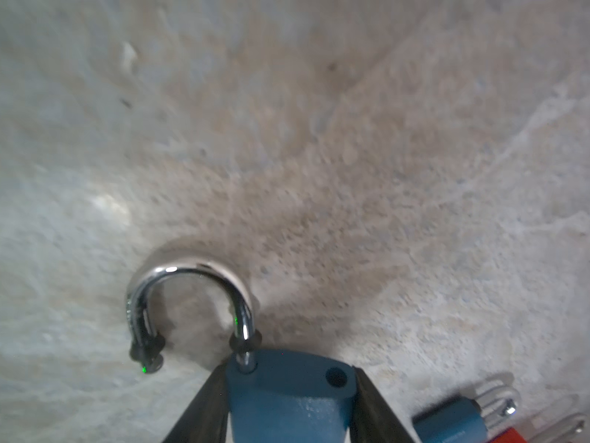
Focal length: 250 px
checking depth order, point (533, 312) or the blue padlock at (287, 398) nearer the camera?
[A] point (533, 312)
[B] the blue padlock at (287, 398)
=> [B]
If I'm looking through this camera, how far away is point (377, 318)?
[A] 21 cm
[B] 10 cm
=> [B]
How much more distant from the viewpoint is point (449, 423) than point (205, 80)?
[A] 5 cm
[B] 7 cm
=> [B]
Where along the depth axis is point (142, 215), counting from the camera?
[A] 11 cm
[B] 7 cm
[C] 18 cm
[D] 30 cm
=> [B]
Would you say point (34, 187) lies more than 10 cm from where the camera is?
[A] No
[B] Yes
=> [A]
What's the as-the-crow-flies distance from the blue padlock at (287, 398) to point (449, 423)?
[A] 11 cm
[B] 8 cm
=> [A]
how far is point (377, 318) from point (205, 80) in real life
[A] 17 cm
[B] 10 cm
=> [B]
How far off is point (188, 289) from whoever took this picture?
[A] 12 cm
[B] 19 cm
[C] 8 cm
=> [C]
